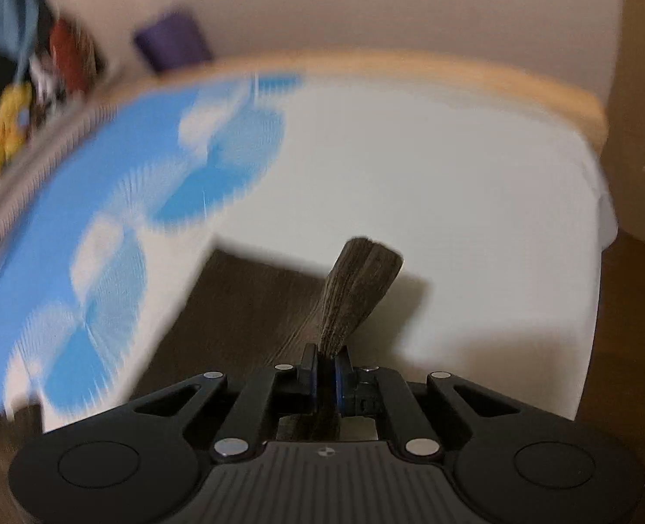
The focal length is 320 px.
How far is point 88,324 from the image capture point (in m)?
0.337

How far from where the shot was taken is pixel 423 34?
2.248ft

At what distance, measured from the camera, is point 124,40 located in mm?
938

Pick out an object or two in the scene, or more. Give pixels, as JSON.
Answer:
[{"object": "pants", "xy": [356, 298]}]

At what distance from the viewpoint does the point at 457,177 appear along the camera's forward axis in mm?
297

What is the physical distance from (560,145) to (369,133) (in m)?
0.236

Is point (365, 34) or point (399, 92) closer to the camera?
point (399, 92)

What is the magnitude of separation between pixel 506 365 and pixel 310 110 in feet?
1.360

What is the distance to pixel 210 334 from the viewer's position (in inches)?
10.78

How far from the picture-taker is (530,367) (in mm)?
185

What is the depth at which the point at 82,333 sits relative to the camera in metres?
0.332

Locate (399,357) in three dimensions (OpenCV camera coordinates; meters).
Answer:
(0.055, 0.067, 0.219)

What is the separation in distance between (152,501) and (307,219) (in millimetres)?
292

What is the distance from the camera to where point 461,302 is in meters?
0.228

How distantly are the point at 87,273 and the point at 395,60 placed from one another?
61.3 centimetres

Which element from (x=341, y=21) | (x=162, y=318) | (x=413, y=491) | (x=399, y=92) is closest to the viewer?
(x=413, y=491)

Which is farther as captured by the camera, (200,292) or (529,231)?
(200,292)

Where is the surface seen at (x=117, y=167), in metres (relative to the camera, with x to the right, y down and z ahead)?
(-0.441, -0.208, 0.579)
